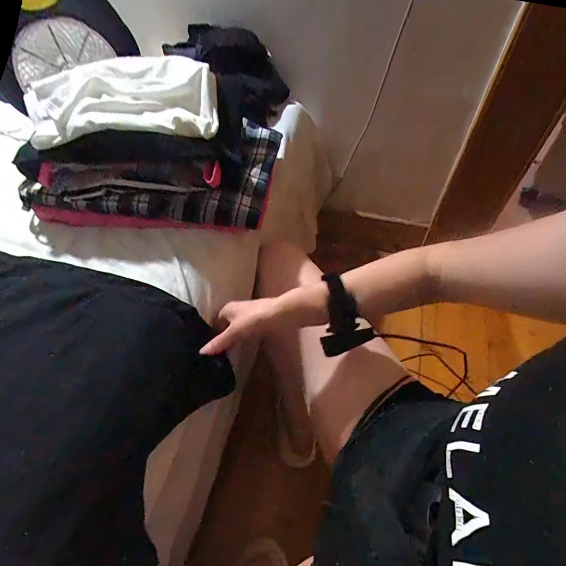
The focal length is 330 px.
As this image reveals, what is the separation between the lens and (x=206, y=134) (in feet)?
1.456

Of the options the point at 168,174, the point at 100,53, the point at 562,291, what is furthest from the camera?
the point at 100,53

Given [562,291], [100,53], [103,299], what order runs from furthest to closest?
[100,53], [103,299], [562,291]

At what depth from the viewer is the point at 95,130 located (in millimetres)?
419

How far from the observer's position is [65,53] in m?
0.589

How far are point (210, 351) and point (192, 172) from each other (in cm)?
25.5

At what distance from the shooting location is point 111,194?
48.6cm

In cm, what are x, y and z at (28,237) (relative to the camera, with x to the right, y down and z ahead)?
(-38.8, -7.0, 49.8)

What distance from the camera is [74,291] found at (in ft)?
1.412

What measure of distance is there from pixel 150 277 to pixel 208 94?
27.8cm

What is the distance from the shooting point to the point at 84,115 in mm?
418

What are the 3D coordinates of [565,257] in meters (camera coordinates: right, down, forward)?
(0.262, -0.023, 0.302)

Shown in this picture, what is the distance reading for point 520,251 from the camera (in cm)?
32.6

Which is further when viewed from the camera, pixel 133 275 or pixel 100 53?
pixel 100 53

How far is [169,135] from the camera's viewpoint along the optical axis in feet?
1.428

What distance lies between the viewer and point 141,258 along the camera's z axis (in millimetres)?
476

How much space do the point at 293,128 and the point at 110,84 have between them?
1.274 ft

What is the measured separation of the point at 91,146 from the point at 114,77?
10.3 centimetres

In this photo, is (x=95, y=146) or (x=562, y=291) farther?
(x=95, y=146)

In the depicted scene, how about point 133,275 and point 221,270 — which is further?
point 221,270

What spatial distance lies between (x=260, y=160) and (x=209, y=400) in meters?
0.387

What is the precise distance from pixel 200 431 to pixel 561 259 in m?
0.487

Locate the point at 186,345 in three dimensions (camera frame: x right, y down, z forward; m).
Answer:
(-0.139, 0.090, 0.470)
